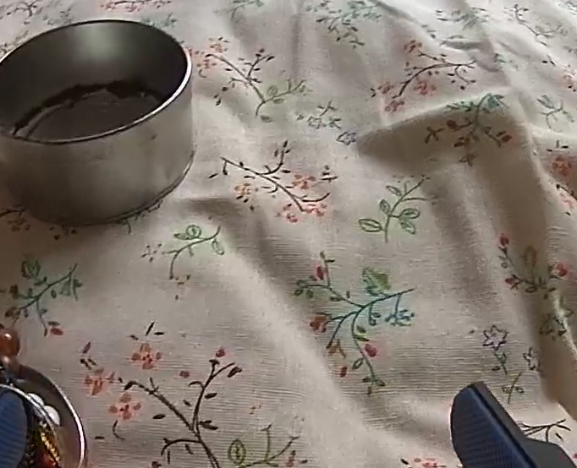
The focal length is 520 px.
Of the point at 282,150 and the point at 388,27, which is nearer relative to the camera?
the point at 282,150

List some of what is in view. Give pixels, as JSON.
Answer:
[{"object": "tin", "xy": [89, 129]}]

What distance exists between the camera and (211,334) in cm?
18.4

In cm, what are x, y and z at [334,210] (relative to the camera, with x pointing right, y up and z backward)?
(2.0, 1.0, -22.7)

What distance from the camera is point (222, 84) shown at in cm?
28.1

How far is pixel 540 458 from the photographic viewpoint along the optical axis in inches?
3.23

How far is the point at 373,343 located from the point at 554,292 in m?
0.07

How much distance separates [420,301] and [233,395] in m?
0.08

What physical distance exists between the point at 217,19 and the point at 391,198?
0.592ft

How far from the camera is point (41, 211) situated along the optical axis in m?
0.21

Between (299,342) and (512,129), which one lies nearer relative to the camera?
(299,342)

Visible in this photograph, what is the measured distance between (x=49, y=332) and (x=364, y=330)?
120 mm

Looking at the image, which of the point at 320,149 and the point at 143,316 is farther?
the point at 320,149

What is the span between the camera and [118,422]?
16.1 centimetres

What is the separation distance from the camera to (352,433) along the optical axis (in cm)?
16.5

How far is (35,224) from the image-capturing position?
21.8cm

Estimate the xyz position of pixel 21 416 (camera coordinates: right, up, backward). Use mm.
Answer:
(-58, -40, -99)

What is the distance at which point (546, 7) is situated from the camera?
34.0cm
